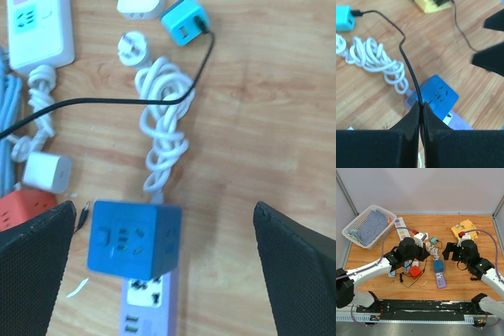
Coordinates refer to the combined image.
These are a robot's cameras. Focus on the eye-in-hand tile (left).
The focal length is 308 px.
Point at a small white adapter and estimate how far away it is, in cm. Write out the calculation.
Location: (48, 171)
Opposite edges: (24, 167), (70, 177)
Apparent size = √((70 − 24)² + (177 − 167)²) = 47 px
Physical size ≈ 5.2 cm
Depth = focal length × physical size / apparent size = 308 × 5.2 / 47 = 34.1 cm
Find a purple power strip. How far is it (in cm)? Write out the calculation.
Location: (151, 313)
Opposite edges: (121, 303), (177, 306)
Apparent size = √((177 − 121)² + (306 − 303)²) = 56 px
Physical size ≈ 5.5 cm
Depth = focal length × physical size / apparent size = 308 × 5.5 / 56 = 30.2 cm
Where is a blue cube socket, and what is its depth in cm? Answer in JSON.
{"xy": [135, 238], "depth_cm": 23.9}
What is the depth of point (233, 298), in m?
0.300
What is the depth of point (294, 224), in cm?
11.1
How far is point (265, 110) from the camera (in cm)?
31.6
